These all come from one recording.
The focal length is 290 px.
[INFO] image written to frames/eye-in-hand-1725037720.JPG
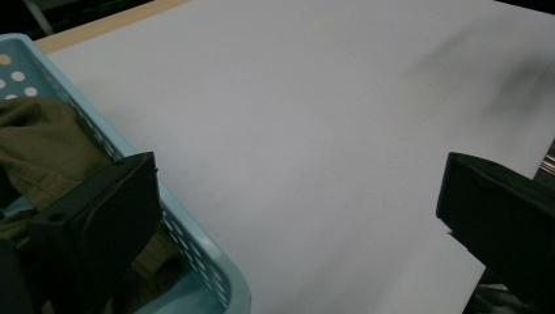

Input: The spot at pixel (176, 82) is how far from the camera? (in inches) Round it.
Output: 13 inches
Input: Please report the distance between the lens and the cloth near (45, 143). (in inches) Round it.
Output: 7 inches
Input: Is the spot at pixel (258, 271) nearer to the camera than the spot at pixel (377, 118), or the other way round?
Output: The spot at pixel (258, 271)
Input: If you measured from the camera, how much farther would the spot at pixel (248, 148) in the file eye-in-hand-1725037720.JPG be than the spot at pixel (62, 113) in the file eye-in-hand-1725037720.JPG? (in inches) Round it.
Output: 3 inches
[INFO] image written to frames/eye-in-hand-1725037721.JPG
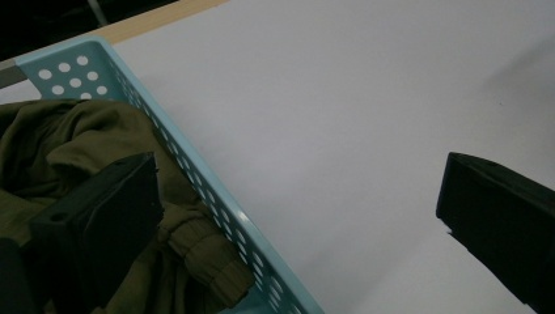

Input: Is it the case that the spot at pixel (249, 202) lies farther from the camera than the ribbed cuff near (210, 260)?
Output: Yes
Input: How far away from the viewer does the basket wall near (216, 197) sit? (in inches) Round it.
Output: 6 inches
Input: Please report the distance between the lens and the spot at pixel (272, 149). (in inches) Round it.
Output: 10 inches
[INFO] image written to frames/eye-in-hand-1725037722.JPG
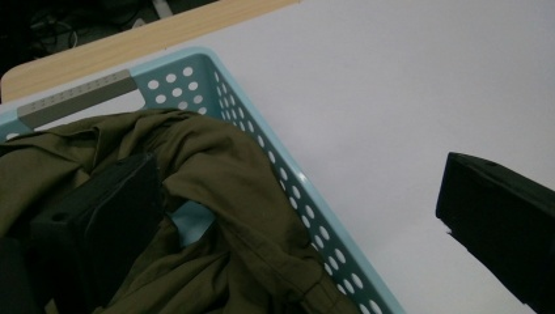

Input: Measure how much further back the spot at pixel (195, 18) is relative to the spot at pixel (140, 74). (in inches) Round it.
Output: 8 inches
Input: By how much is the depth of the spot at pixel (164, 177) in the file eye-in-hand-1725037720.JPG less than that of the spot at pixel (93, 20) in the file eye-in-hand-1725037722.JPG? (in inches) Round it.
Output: 45 inches
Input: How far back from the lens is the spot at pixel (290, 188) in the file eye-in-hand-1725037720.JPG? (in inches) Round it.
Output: 9 inches
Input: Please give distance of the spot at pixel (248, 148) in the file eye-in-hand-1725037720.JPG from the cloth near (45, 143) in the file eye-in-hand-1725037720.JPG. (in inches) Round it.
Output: 6 inches
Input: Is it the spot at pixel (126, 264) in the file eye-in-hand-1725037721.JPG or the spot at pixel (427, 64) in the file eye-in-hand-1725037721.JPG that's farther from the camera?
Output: The spot at pixel (427, 64) in the file eye-in-hand-1725037721.JPG
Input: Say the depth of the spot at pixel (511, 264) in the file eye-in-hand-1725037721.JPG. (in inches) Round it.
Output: 3 inches
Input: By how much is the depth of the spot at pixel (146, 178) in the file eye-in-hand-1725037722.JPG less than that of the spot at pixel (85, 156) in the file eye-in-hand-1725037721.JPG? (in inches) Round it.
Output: 4 inches
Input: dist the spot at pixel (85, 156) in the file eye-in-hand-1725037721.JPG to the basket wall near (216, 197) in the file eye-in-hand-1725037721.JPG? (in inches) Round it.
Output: 4 inches
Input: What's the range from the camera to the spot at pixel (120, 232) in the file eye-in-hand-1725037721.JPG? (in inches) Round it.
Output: 3 inches
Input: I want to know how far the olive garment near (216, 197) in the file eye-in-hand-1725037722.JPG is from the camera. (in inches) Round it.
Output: 7 inches
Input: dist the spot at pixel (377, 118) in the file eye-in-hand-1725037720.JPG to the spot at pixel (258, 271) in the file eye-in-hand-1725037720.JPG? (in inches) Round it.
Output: 7 inches
